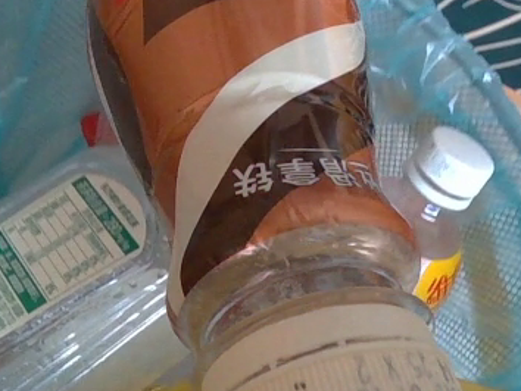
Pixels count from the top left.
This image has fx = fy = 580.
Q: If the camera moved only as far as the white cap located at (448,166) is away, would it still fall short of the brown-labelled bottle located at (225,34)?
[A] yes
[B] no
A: B
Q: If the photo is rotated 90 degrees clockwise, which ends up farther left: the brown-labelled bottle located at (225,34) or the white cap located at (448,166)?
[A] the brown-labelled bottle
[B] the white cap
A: B
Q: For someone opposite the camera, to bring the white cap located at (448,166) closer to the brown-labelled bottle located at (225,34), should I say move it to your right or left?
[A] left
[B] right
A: B
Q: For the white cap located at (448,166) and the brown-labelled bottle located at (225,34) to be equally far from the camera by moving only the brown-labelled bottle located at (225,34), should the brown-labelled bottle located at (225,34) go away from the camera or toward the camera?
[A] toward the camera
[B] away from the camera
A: B
